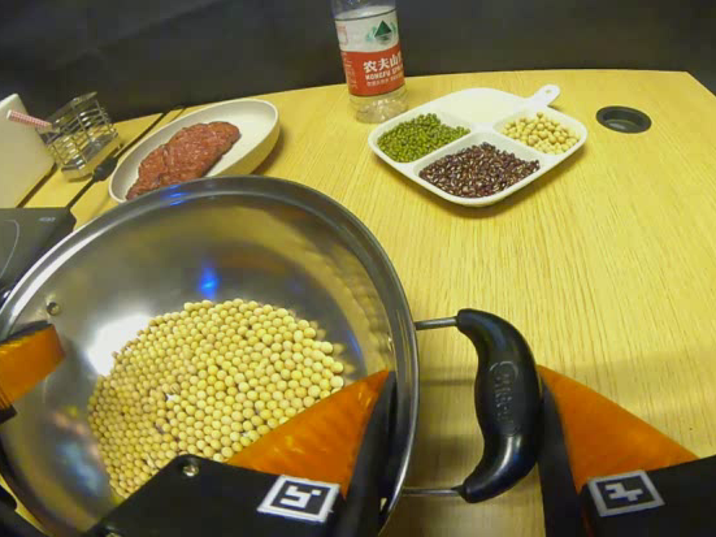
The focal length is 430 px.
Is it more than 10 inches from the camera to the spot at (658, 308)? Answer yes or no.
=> No
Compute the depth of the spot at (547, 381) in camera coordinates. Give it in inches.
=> 4.9 inches
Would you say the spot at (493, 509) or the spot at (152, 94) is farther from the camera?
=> The spot at (152, 94)
